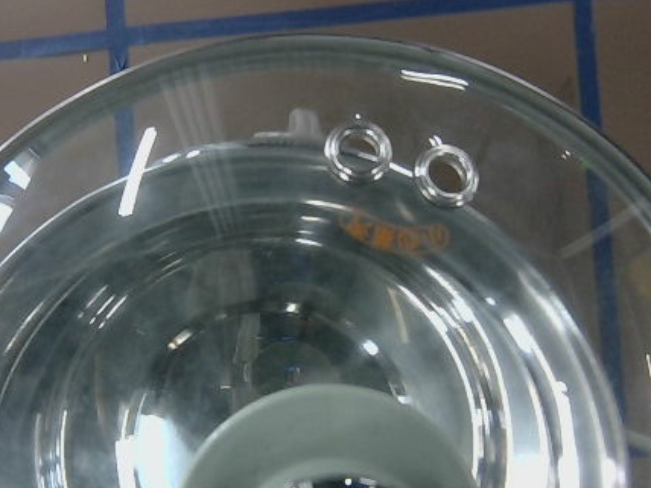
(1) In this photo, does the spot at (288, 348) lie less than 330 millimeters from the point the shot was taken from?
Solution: Yes.
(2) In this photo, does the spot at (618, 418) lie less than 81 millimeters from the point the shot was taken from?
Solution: No.
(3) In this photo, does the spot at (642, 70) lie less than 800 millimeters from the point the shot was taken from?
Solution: Yes.
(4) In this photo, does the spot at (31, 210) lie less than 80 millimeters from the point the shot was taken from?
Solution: No.
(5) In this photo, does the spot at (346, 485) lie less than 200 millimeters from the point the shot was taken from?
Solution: Yes.
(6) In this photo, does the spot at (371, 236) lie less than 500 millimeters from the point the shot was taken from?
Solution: Yes.
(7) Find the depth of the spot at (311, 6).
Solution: The photo places the spot at (311, 6) at a depth of 365 millimeters.
